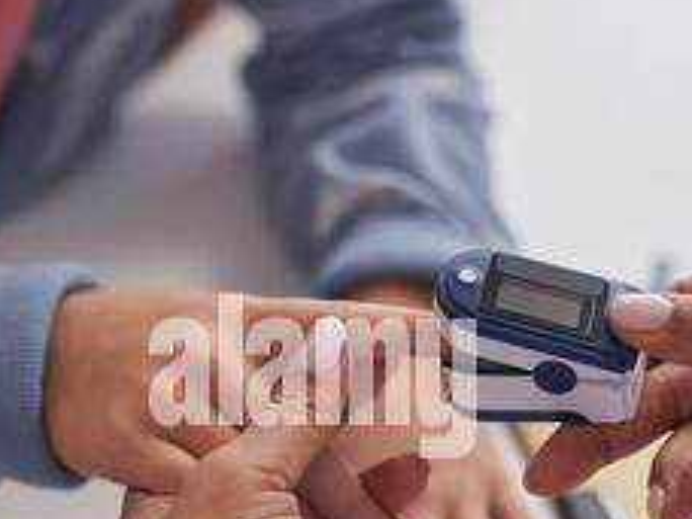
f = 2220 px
Side to side, the width of the oximeter clip @ (532, 341) is about 1.6 inches.
